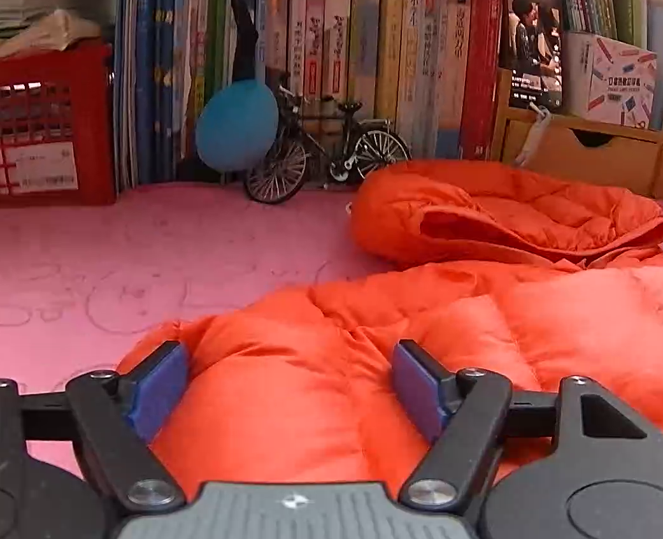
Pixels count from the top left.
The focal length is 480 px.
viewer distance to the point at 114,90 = 34 cm.
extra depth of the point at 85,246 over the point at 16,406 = 23 cm.
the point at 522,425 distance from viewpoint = 9 cm.
